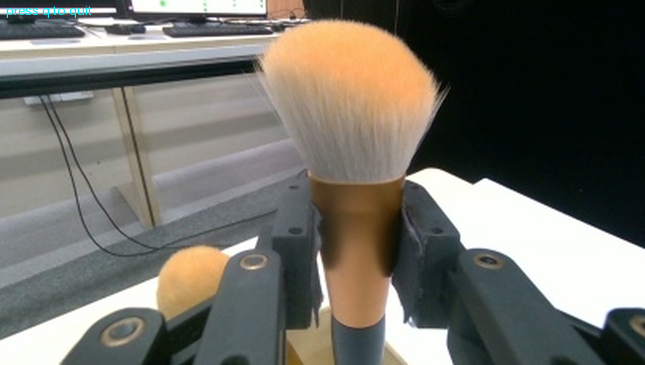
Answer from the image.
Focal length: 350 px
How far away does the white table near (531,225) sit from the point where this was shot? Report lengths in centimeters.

47.6 centimeters

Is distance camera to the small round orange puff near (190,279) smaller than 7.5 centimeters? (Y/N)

N

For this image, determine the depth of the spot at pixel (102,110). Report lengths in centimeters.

112.7 centimeters

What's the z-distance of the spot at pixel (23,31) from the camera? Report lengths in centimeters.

107.5 centimeters

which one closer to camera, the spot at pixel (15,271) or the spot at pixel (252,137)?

the spot at pixel (15,271)

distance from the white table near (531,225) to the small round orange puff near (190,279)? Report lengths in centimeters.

48.5 centimeters

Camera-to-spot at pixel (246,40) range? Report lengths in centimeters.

131.8 centimeters

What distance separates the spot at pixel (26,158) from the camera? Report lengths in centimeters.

102.7 centimeters

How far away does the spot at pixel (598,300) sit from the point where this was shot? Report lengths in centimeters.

36.5 centimeters

